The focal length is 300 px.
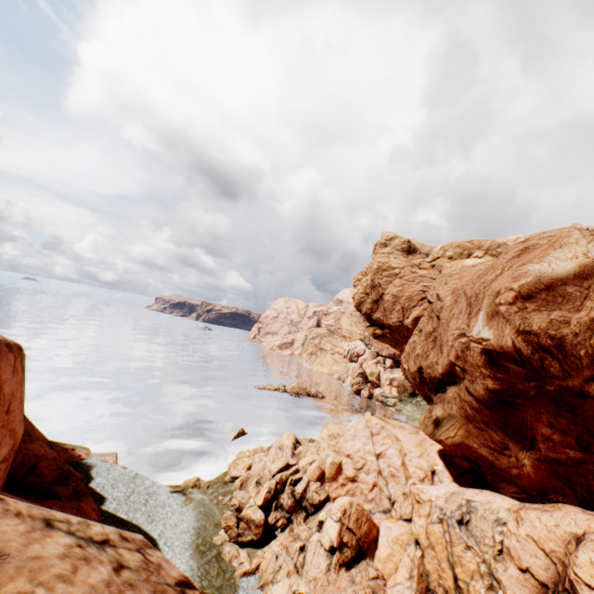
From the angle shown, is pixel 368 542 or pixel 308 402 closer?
pixel 368 542

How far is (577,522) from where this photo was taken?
14.2 metres

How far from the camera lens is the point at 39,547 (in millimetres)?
3820

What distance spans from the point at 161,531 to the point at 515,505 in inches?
946

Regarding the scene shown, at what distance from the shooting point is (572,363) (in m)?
13.1

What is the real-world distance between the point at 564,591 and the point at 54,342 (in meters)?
97.7

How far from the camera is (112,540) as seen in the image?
16.4 ft

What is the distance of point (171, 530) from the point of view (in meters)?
22.7

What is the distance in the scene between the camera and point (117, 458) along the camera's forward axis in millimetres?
32125

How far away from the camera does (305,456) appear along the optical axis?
2997 cm

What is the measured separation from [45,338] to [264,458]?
7879 cm

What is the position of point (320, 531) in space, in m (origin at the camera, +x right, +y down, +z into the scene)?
(1.77, 17.49, 22.17)

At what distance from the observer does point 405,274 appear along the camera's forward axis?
55281 millimetres

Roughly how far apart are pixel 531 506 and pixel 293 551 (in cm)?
1601

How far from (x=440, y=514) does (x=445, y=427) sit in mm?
5325

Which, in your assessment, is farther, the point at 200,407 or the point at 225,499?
the point at 200,407

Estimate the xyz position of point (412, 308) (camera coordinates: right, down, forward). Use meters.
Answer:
(19.84, 1.99, 51.00)

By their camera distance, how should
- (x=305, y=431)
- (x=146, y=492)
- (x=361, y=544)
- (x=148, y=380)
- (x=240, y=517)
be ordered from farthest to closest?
(x=148, y=380), (x=305, y=431), (x=146, y=492), (x=240, y=517), (x=361, y=544)

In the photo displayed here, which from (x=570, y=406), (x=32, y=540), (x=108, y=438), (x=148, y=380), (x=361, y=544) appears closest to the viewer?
(x=32, y=540)

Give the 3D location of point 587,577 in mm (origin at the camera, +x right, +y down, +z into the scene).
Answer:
(11527, 11122, 11766)

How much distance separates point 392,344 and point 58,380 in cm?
6122

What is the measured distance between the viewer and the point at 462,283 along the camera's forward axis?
67.3ft

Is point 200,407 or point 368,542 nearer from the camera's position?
point 368,542
